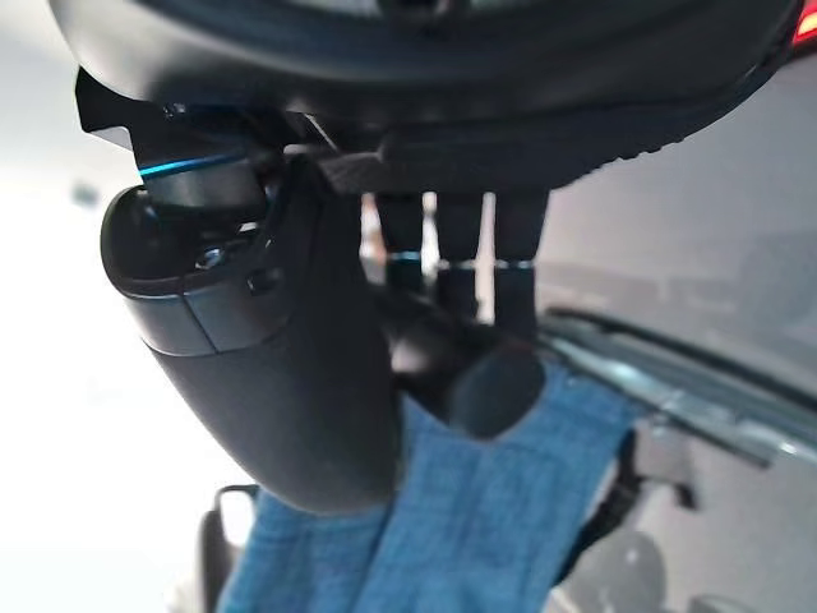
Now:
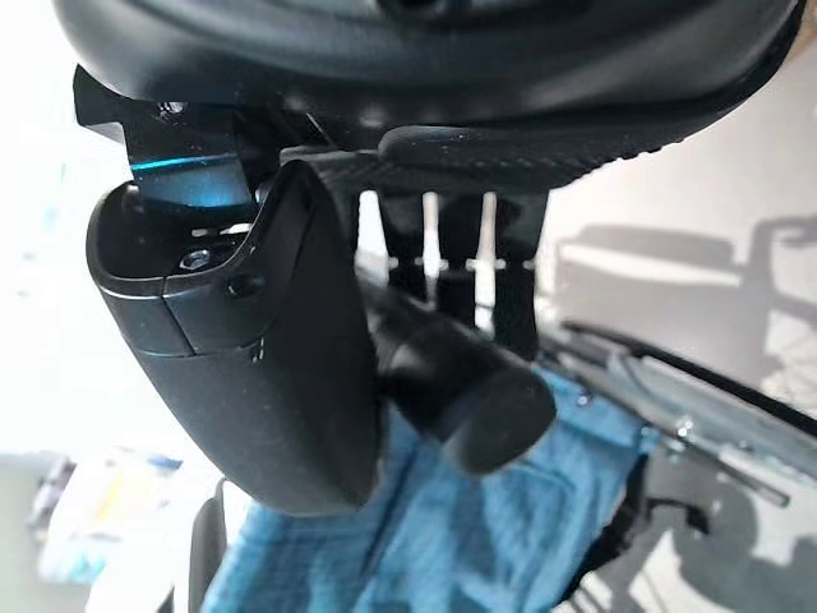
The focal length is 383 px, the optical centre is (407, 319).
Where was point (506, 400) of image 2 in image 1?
moved
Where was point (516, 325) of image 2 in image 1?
moved
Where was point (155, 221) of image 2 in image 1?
on the gripper
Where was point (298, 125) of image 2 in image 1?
on the gripper
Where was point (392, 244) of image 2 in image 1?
moved
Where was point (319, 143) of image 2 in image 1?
on the gripper
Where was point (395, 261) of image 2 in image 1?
moved
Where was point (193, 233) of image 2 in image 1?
on the gripper
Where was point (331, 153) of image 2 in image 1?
on the gripper
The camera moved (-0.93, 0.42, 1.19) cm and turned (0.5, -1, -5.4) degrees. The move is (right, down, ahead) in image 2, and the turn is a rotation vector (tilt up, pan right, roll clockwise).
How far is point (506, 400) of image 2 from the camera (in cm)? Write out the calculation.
Same point in image 1: it moved, so can't triangulate
Depth: about 9.3 cm
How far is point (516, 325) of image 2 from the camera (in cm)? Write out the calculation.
Same point in image 1: it moved, so can't triangulate
Depth: about 13.9 cm
